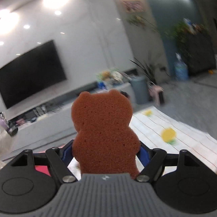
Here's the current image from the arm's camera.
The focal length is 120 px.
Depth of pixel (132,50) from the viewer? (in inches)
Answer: 80.2 inches
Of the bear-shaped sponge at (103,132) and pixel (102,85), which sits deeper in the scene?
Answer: pixel (102,85)
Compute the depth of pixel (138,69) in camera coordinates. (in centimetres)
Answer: 216.9 centimetres
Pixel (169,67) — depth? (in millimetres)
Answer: 2335 millimetres
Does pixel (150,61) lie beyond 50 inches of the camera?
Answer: yes
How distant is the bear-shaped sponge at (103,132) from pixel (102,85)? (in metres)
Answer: 1.964 metres
